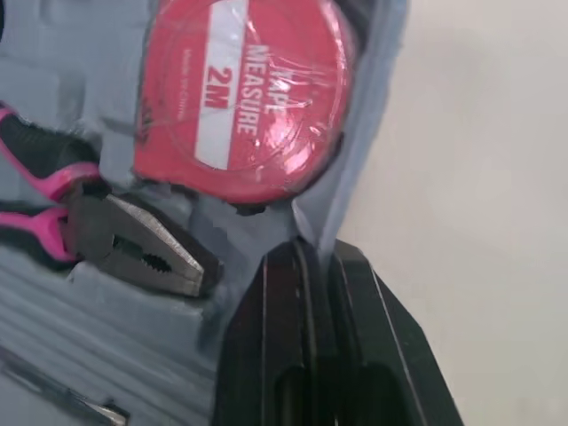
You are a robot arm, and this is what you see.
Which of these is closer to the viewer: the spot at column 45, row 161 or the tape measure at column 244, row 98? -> The tape measure at column 244, row 98
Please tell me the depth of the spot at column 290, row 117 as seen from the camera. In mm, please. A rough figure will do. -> 83 mm
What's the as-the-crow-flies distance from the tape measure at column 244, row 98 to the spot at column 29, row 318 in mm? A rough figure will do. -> 115 mm
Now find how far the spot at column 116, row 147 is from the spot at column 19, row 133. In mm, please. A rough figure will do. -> 42 mm
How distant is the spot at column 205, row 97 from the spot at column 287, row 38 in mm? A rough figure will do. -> 25 mm
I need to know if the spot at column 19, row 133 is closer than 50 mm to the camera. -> No
